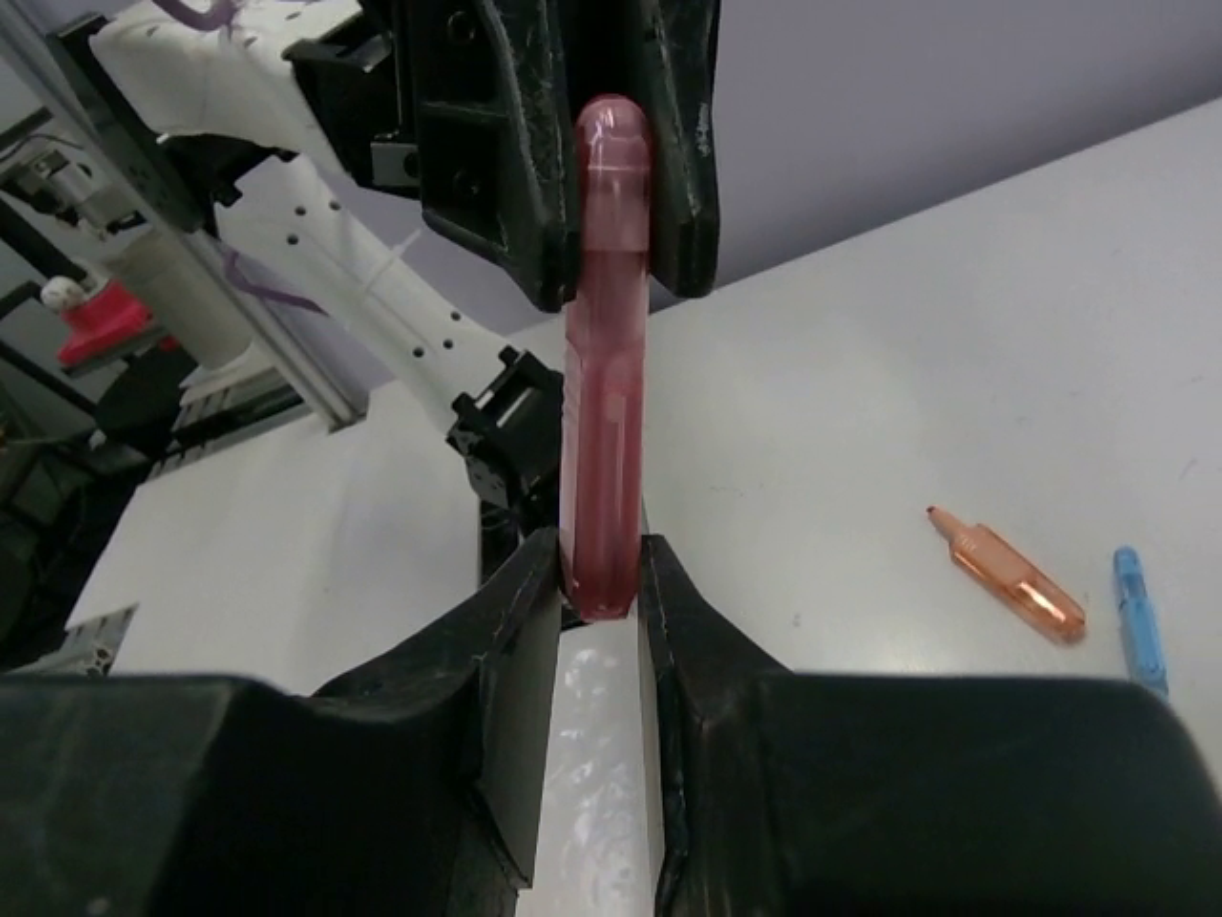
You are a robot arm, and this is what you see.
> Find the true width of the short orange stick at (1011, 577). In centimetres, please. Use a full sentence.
To fit around the short orange stick at (1011, 577), the fingers should spread 2.8 centimetres.
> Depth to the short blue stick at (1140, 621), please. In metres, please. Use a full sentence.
The camera sees the short blue stick at (1140, 621) at a depth of 0.374 metres.
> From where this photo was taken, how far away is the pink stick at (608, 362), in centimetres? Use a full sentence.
Seen from the camera, the pink stick at (608, 362) lies at a depth of 12.0 centimetres.
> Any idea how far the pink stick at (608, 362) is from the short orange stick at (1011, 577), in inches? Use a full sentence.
As the crow flies, the pink stick at (608, 362) to the short orange stick at (1011, 577) is 15.1 inches.
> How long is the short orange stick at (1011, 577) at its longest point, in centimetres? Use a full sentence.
The span of the short orange stick at (1011, 577) along its longest direction is 11.5 centimetres.
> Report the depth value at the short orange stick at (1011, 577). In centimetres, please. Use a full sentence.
From the viewpoint of this photo, the short orange stick at (1011, 577) is 42.3 centimetres away.
